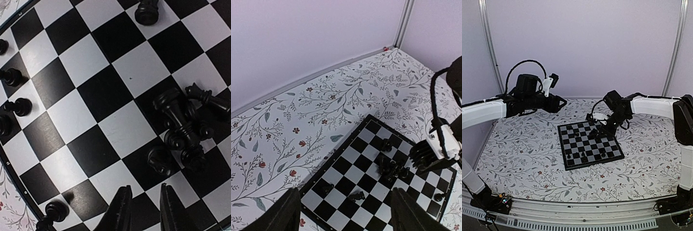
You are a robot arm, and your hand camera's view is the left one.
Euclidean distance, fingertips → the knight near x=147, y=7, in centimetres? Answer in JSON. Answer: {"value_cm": 11.9}
